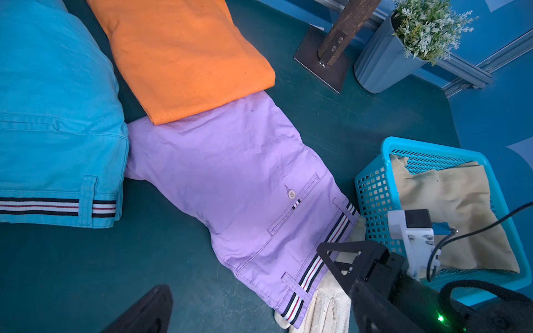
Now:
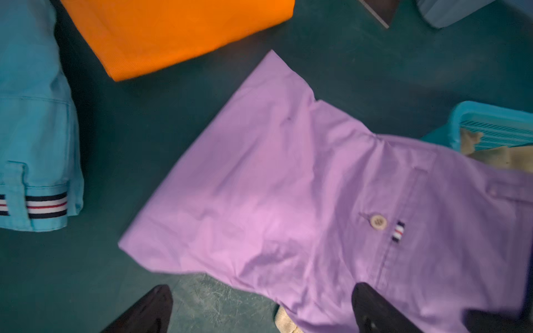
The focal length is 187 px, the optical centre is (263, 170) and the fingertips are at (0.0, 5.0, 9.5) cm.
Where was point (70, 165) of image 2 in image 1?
[122, 180]
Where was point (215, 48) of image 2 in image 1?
[223, 104]
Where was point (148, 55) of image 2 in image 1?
[178, 108]
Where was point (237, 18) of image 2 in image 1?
[238, 86]
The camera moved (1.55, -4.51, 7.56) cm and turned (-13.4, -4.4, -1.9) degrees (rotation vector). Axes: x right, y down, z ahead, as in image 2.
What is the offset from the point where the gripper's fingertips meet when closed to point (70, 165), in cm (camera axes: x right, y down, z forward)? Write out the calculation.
In image 1: (122, 180)
Lens distortion: small
Without the rotation = (122, 180) rotated by (13.4, 4.4, 1.9) degrees = (142, 132)
Parallax in x = 142 - 70 = 72 px
Pixels from centre = 142 - 263 = -121 px
Depth = (focal length * move right - pixels from centre * move ahead) / parallax = (187 * 1.55 - (-121) * 7.56) / 72 = (289.85 - (-914.76)) / 72 = 1204.61 / 72 = 16.7 cm
Right of the camera = (x - centre x) * depth / focal length = (70 - 263) * 16.7 / 187 = -17.2 cm
Down from the camera = (y - centre y) * depth / focal length = (165 - 170) * 16.7 / 187 = -0.4 cm
Offset = (right, down, depth) - fingertips = (-17.2, -0.4, 16.7) - (0.0, 5.0, 9.5) = (-17.2, -5.4, 7.2) cm
Between the fingers? no
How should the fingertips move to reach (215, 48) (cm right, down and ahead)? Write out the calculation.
In image 1: (223, 104)
Lens distortion: small
Without the rotation = (223, 104) rotated by (13.4, 4.4, 1.9) degrees = (237, 49)
Parallax in x = 237 - 215 = 22 px
Pixels from centre = 237 - 263 = -26 px
Depth = (focal length * move right - pixels from centre * move ahead) / parallax = (187 * 1.55 - (-26) * 7.56) / 22 = (289.85 - (-196.56)) / 22 = 486.41 / 22 = 22.1 cm
Right of the camera: about -5.8 cm
Down from the camera: about -13.6 cm
Offset = (right, down, depth) - fingertips = (-5.8, -13.6, 22.1) - (0.0, 5.0, 9.5) = (-5.8, -18.6, 12.6) cm
Between the fingers? no
